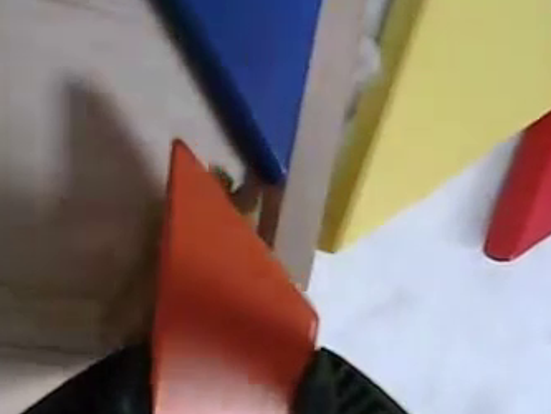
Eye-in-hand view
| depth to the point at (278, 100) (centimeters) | 14.1 |
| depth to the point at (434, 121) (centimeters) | 17.0 |
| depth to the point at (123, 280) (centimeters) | 13.2 |
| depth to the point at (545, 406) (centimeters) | 24.0 |
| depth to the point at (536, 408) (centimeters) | 23.7 |
